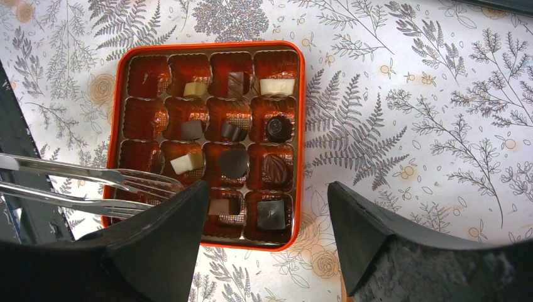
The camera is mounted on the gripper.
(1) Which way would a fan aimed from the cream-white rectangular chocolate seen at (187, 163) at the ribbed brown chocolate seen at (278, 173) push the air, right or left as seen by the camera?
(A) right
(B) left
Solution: A
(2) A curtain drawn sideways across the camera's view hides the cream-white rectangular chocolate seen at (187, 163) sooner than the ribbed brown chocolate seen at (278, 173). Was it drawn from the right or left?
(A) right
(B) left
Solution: B
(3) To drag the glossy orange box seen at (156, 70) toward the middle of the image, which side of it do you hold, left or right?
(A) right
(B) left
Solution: A
